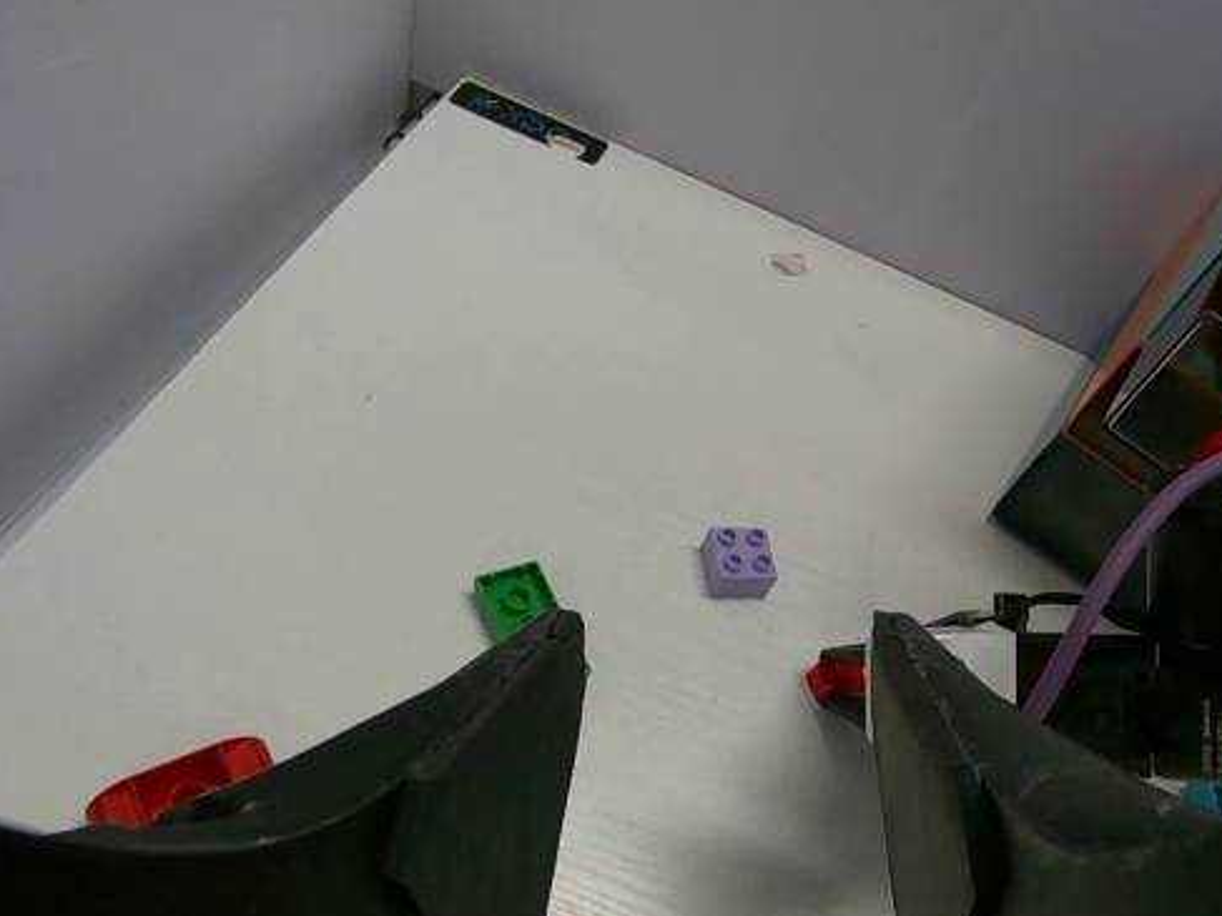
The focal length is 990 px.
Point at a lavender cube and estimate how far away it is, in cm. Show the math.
Position in the image: (741, 573)
Edge pixels: (703, 562), (774, 562)
Span in the image = 774 - 703 = 71 px
True span ~ 3.6 cm
Depth = focal length * true span / span in the image = 990 * 3.6 / 71 = 50.2 cm
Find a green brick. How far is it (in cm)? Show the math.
Position in the image: (513, 598)
Edge pixels: (480, 611), (550, 584)
Span in the image = sqrt((550 - 480)**2 + (611 - 584)**2) = 75 px
True span ~ 3.6 cm
Depth = focal length * true span / span in the image = 990 * 3.6 / 75 = 47.5 cm
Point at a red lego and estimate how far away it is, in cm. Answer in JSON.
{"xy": [222, 761], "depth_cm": 36.8}
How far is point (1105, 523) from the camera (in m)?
0.575
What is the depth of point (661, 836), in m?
0.429
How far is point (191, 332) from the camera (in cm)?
54.1
